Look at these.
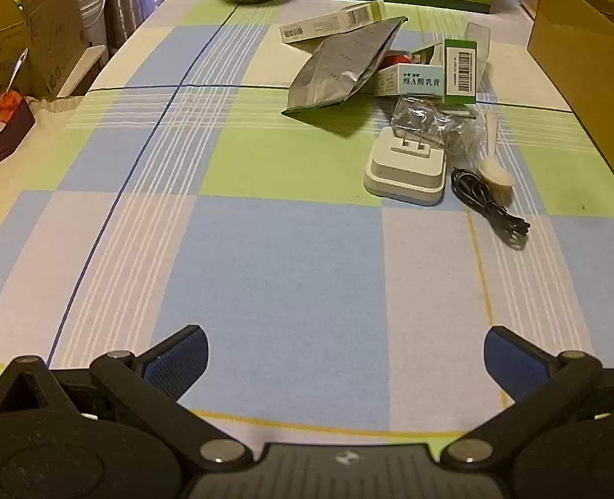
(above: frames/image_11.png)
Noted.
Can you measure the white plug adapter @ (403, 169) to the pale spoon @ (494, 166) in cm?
The segment joining the white plug adapter @ (403, 169) and the pale spoon @ (494, 166) has a length of 10.1 centimeters.

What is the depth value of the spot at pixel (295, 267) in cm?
The distance from the camera to the spot at pixel (295, 267) comes out to 28.8 centimeters.

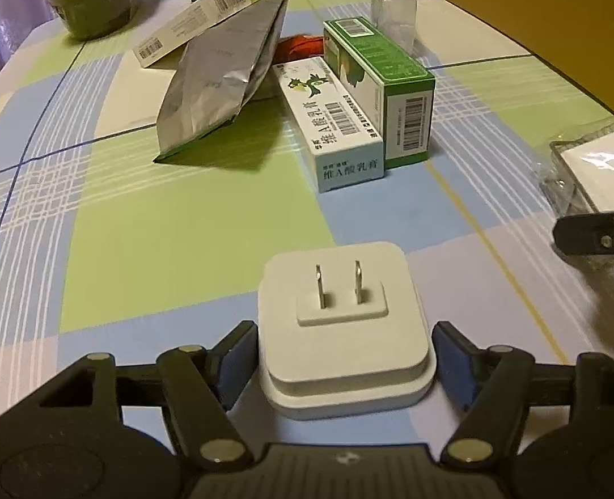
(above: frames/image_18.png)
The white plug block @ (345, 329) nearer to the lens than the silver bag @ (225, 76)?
yes

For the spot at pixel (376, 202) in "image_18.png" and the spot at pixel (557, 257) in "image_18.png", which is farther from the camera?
When the spot at pixel (376, 202) in "image_18.png" and the spot at pixel (557, 257) in "image_18.png" are compared by camera distance, the farther is the spot at pixel (376, 202) in "image_18.png".

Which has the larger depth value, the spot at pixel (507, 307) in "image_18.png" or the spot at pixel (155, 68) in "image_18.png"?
Of the spot at pixel (507, 307) in "image_18.png" and the spot at pixel (155, 68) in "image_18.png", the one with the larger depth is the spot at pixel (155, 68) in "image_18.png".

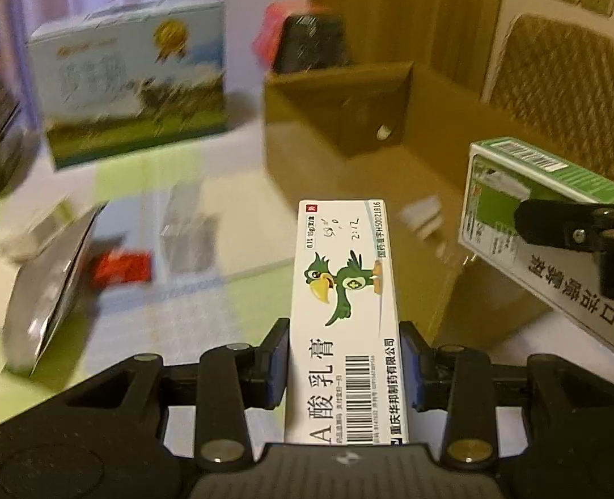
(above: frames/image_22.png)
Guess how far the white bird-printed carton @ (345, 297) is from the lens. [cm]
The picture puts the white bird-printed carton @ (345, 297) at a depth of 15.0 centimeters.

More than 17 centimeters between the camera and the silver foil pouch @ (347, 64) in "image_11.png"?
yes

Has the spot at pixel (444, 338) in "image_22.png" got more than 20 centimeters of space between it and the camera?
yes

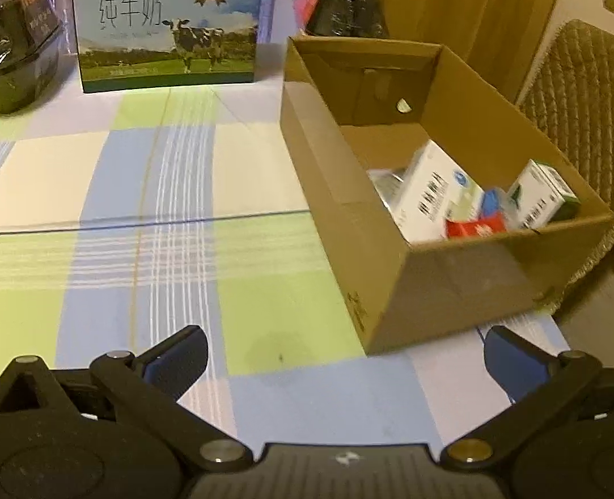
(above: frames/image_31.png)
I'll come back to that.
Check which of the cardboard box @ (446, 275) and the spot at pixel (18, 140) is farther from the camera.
Checking the cardboard box @ (446, 275) against the spot at pixel (18, 140), the farther from the camera turns out to be the spot at pixel (18, 140).

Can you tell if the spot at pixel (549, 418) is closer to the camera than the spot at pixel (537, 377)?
yes

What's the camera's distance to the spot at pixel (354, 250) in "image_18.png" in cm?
The spot at pixel (354, 250) in "image_18.png" is at a depth of 15.8 centimeters.

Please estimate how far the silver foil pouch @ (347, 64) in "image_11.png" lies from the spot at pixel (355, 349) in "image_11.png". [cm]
The straight-line distance between the silver foil pouch @ (347, 64) in "image_11.png" and the spot at pixel (355, 349) in "image_11.png" is 26.3 centimeters.

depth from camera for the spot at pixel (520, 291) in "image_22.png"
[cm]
As far as I can tell, the spot at pixel (520, 291) in "image_22.png" is 28.7 centimeters from the camera.

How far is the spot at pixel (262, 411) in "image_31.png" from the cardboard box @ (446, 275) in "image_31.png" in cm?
The spot at pixel (262, 411) in "image_31.png" and the cardboard box @ (446, 275) in "image_31.png" are 16.3 centimeters apart.

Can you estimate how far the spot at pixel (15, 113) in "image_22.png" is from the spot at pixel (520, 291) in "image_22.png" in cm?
From the spot at pixel (520, 291) in "image_22.png" to the spot at pixel (15, 113) in "image_22.png" it is 68.3 centimeters.

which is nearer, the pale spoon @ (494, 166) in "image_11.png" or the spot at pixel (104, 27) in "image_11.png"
Looking at the pale spoon @ (494, 166) in "image_11.png" and the spot at pixel (104, 27) in "image_11.png", what sits nearer the lens is the pale spoon @ (494, 166) in "image_11.png".

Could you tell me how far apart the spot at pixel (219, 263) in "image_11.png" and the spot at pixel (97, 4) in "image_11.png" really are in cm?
Measured in 3D, the distance from the spot at pixel (219, 263) in "image_11.png" to the spot at pixel (97, 4) in "image_11.png" is 146.3 centimeters.

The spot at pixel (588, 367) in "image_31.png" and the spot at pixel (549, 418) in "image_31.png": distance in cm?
Measured point to point, the spot at pixel (588, 367) in "image_31.png" and the spot at pixel (549, 418) in "image_31.png" are 2.5 centimeters apart.

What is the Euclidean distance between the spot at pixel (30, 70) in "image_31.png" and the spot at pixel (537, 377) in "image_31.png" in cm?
Going straight from the spot at pixel (30, 70) in "image_31.png" to the spot at pixel (537, 377) in "image_31.png" covers 67.0 centimeters.

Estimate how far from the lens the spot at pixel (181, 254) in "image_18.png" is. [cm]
The camera sees the spot at pixel (181, 254) in "image_18.png" at a depth of 20.8 centimeters.

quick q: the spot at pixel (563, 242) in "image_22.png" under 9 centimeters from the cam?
no

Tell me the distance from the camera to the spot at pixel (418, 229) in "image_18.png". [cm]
The spot at pixel (418, 229) in "image_18.png" appears at a camera distance of 20.4 centimeters.

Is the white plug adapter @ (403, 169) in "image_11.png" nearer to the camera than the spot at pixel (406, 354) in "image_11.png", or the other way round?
When the spot at pixel (406, 354) in "image_11.png" and the white plug adapter @ (403, 169) in "image_11.png" are compared by distance to the camera, the closer is the spot at pixel (406, 354) in "image_11.png".

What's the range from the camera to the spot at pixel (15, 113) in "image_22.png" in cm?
The depth of the spot at pixel (15, 113) in "image_22.png" is 50.5 centimeters.

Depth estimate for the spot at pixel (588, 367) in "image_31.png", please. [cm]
The camera sees the spot at pixel (588, 367) in "image_31.png" at a depth of 8.0 centimeters.

